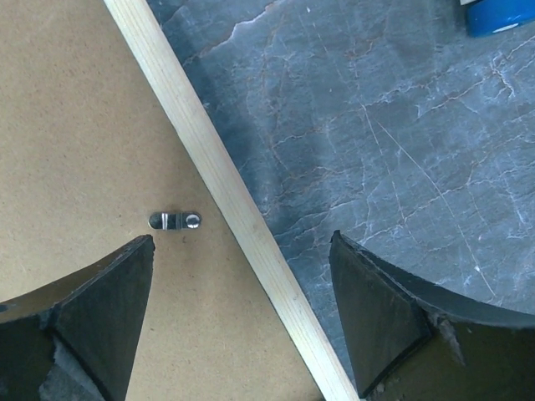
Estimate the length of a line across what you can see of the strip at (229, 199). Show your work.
Physical size: about 1.5 cm
Edge pixels: (218, 206), (247, 190)
Size in the image = sqrt((247 - 218)^2 + (206 - 190)^2) = 33 px
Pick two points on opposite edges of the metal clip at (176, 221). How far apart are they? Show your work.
Physical size: about 2.4 cm
Edge pixels: (149, 221), (201, 221)
Size in the image = 201 - 149 = 52 px
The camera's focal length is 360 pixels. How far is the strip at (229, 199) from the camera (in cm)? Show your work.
Depth = focal length * physical size / size in the image = 360 * 1.5 / 33 = 16.4 cm
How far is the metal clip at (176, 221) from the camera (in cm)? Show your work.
Depth = focal length * physical size / size in the image = 360 * 2.4 / 52 = 16.6 cm
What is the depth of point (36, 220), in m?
0.17
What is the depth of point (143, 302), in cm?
13.2
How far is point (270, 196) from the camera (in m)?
0.17
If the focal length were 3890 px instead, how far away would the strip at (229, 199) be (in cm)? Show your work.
Depth = focal length * physical size / size in the image = 3890 * 1.5 / 33 = 176.8 cm
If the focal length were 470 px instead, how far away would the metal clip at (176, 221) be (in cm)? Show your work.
Depth = focal length * physical size / size in the image = 470 * 2.4 / 52 = 21.7 cm
